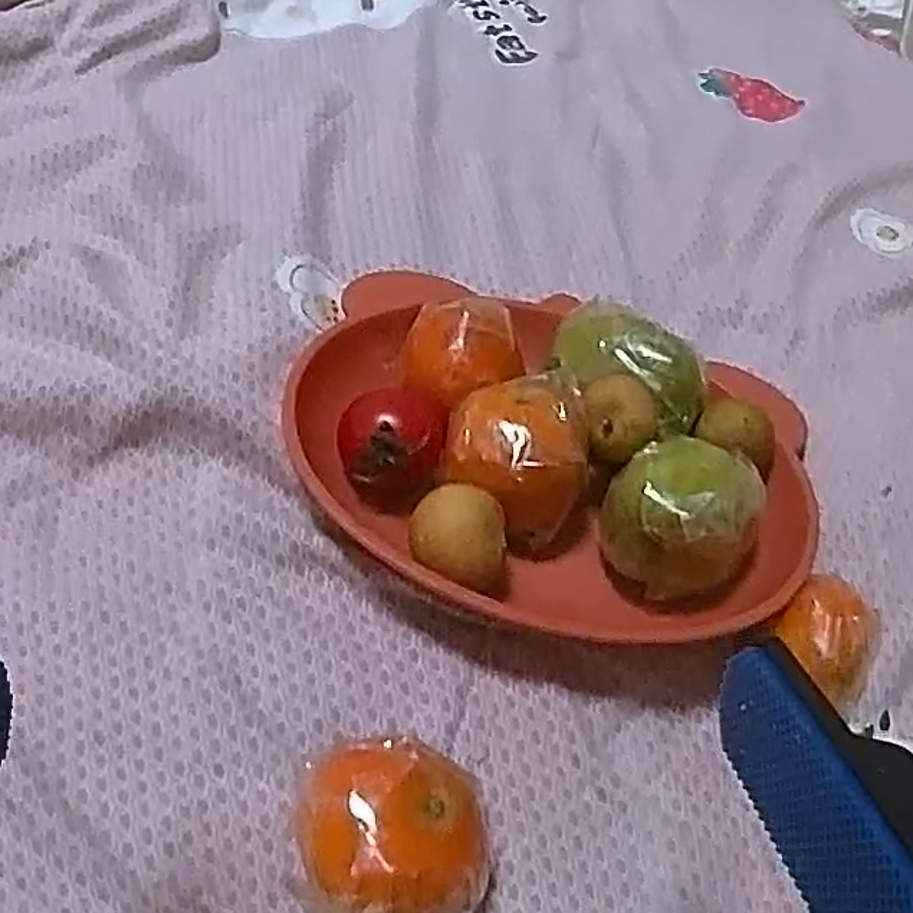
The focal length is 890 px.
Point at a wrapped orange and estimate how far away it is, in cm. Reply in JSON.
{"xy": [466, 348], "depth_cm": 25.4}
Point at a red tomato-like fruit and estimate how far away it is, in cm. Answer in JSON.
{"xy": [390, 430], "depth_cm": 23.5}
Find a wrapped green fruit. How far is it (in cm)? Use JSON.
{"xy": [631, 363], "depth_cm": 25.3}
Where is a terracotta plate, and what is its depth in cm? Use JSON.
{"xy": [322, 416], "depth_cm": 24.8}
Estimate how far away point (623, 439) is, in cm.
23.3
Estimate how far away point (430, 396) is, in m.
0.254
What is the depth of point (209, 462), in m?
0.244
